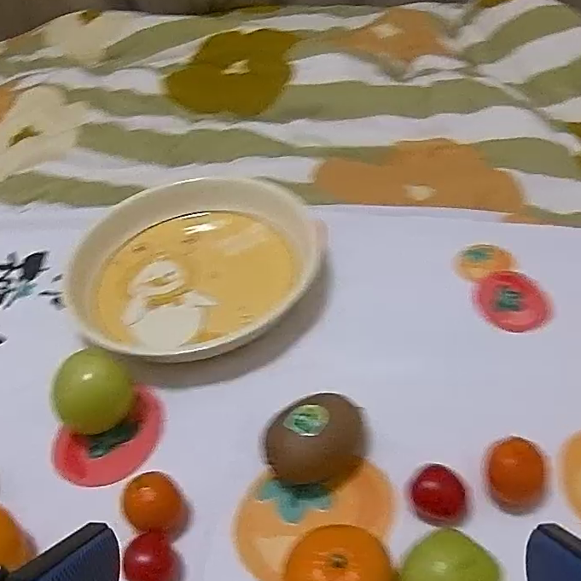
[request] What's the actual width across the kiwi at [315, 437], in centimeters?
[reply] 6.1 cm.
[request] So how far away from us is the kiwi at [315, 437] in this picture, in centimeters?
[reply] 36.2 cm.
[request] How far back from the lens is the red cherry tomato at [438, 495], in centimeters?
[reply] 35.2 cm.
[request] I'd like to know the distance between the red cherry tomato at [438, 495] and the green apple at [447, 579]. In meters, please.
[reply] 0.063 m.
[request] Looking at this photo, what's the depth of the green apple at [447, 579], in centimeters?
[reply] 29.9 cm.
